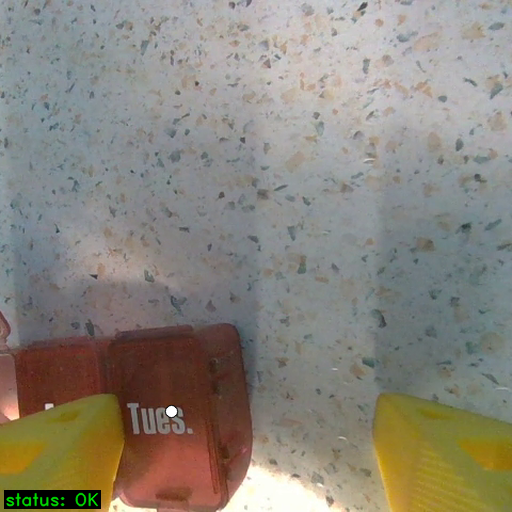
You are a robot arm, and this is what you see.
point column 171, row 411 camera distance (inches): 4
